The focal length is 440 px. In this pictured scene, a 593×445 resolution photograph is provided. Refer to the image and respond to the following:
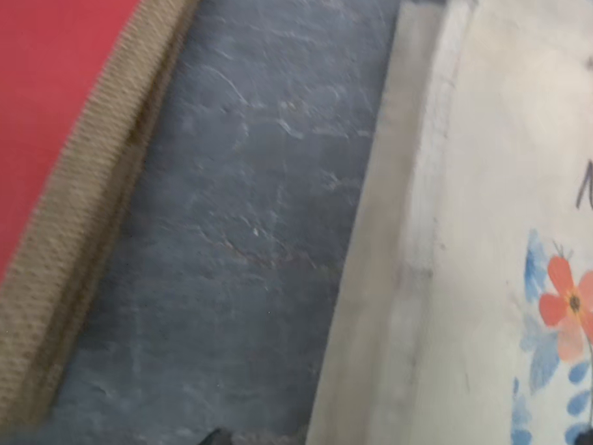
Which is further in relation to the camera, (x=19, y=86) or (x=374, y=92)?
(x=374, y=92)

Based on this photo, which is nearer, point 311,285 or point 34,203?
point 34,203

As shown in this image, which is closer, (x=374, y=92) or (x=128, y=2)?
(x=128, y=2)

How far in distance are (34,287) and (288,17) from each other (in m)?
0.14

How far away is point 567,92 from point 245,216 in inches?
5.91

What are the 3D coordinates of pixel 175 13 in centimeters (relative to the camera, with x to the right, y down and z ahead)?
(-4.3, -7.3, 17.5)

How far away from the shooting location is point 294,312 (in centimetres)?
18.1

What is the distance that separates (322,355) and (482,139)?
104mm

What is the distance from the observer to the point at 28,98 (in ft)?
0.53

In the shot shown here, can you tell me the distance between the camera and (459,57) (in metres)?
0.16

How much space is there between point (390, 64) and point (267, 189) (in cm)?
8.2

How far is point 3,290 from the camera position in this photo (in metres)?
0.15

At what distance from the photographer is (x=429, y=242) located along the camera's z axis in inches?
6.03

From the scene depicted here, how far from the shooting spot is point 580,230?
166 millimetres

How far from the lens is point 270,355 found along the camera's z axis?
0.18 metres

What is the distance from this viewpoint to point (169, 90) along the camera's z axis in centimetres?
19.6

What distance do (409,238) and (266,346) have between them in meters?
0.07

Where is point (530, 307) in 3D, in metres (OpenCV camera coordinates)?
(0.094, 0.033, 0.162)

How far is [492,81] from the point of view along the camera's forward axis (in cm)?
16.6

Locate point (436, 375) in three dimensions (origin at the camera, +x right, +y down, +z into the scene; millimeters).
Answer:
(51, 52, 154)

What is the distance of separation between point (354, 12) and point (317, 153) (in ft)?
0.24

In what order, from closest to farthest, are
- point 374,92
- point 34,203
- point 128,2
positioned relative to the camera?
point 34,203 → point 128,2 → point 374,92

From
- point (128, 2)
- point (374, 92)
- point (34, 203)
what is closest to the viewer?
point (34, 203)
